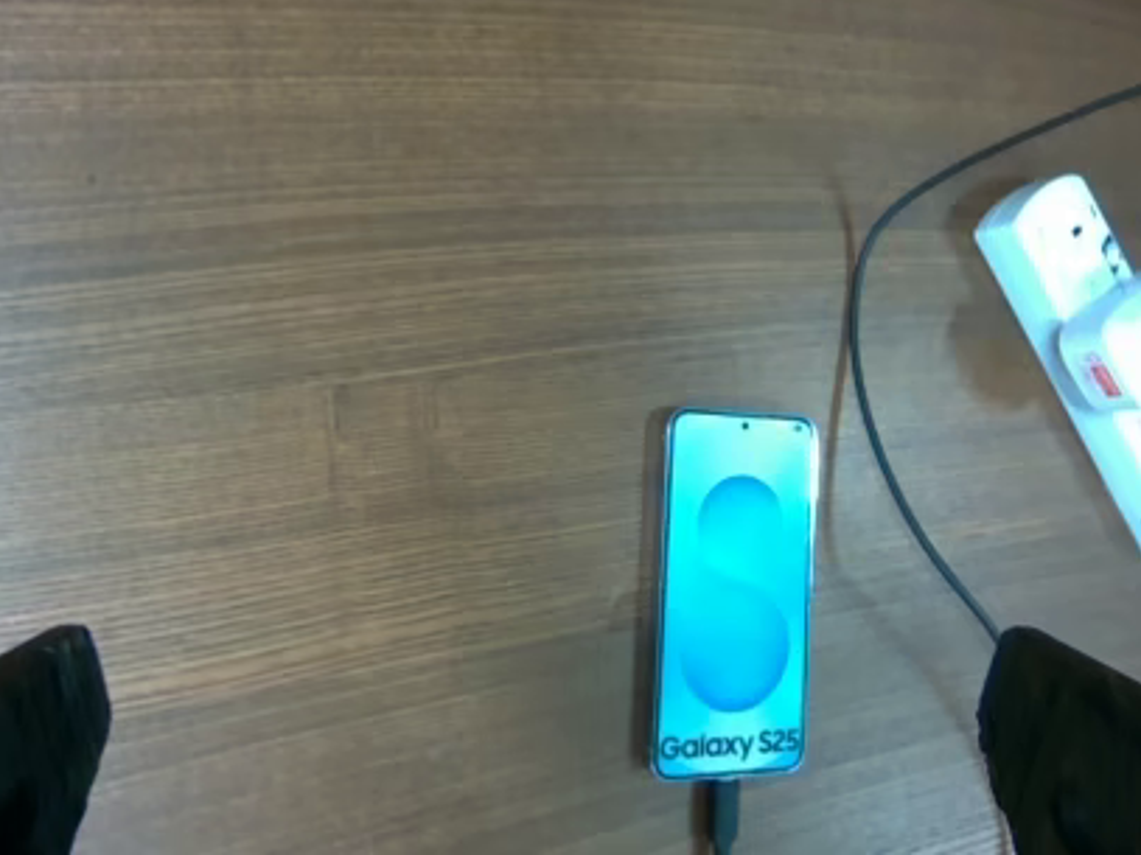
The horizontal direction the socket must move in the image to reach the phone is left.
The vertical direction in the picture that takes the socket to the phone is down.
